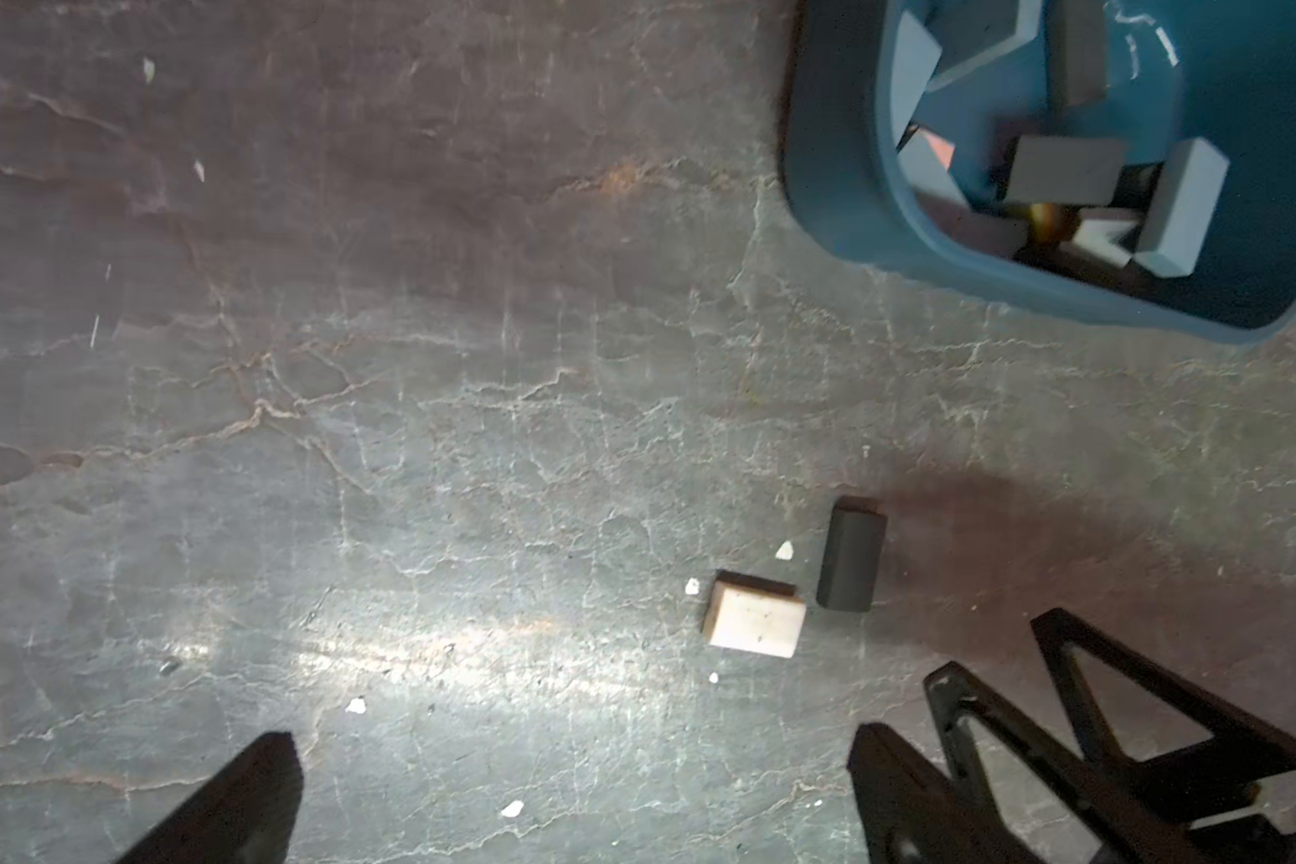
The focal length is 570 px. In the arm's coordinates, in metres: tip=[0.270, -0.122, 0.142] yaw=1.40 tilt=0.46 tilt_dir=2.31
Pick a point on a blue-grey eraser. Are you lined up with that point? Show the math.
Blue-grey eraser: at (1196, 165)
Spot straight below the gripper: (476, 536)
Gap right in the image ≈ 0.282 m
Gap up in the image ≈ 0.137 m
Image right, in the arm's axes = (cos(yaw), sin(yaw)) = (cos(1.40), sin(1.40)) = (0.170, 0.985)
Image up, in the arm's axes = (-sin(yaw), cos(yaw)) = (-0.985, 0.170)
Move = gap right × image right + gap up × image up = 0.282 × (0.170, 0.985) + 0.137 × (-0.985, 0.170) = (-0.087, 0.301) m
Target = tip + move = (0.270, -0.122) + (-0.087, 0.301) = (0.183, 0.179) m
Distance to move = √((-0.087)² + 0.301²) = 0.313 m
Lined up (within 0.02 m)? 0.313 ≥ 0.02, so no
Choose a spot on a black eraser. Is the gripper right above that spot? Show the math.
Black eraser: at (856, 532)
Spot straight below the gripper: (476, 536)
Gap right in the image ≈ 0.172 m
Gap up in the image ≈ -0.010 m
Image right, in the arm's axes = (cos(yaw), sin(yaw)) = (cos(1.40), sin(1.40)) = (0.170, 0.985)
Image up, in the arm's axes = (-sin(yaw), cos(yaw)) = (-0.985, 0.170)
Move = gap right × image right + gap up × image up = 0.172 × (0.170, 0.985) + (-0.010) × (-0.985, 0.170) = (0.039, 0.168) m
Target = tip + move = (0.270, -0.122) + (0.039, 0.168) = (0.309, 0.046) m
Distance to move = √(0.039² + 0.168²) = 0.172 m
Lined up (within 0.02 m)? 0.172 ≥ 0.02, so no
